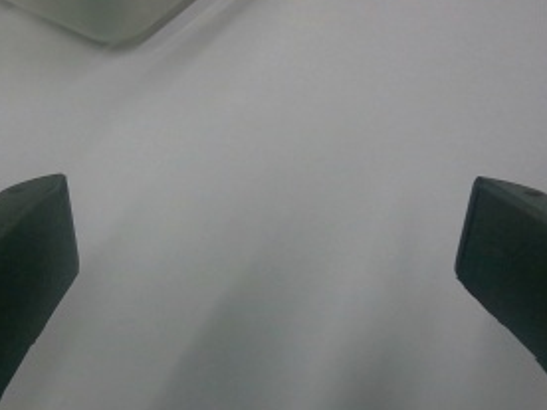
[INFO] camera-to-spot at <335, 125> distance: 17.6 centimetres.
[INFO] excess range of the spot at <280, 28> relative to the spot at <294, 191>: 5.6 centimetres.
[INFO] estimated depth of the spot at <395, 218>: 15.0 centimetres.
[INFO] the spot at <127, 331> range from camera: 13.0 centimetres.
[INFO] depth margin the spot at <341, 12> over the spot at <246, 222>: 6.8 centimetres.
